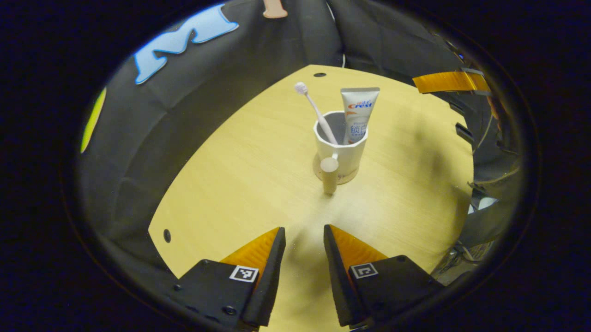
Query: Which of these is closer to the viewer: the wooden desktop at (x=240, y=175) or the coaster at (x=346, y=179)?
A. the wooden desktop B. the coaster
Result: B.
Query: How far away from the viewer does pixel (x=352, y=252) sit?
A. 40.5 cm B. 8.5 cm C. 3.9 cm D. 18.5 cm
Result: B.
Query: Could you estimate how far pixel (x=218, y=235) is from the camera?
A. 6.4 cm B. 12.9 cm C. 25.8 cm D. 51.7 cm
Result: C.
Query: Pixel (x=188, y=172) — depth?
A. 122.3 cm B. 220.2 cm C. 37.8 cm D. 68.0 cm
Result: C.
